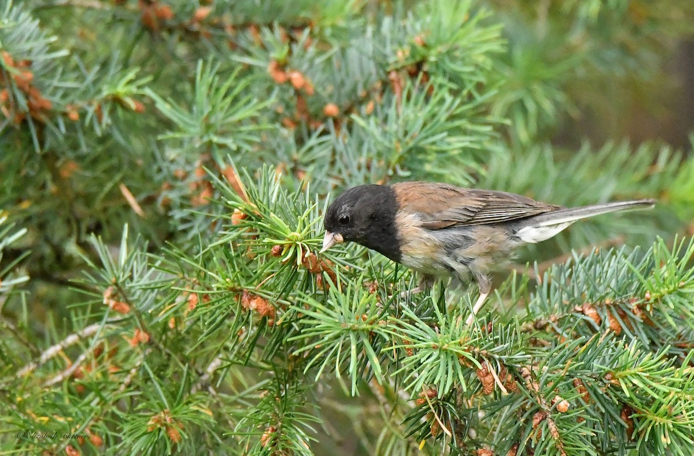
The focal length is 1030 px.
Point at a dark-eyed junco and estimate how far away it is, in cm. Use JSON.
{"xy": [448, 226], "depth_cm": 46.3}
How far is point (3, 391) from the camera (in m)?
0.363
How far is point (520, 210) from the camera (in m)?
0.470
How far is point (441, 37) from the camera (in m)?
0.421
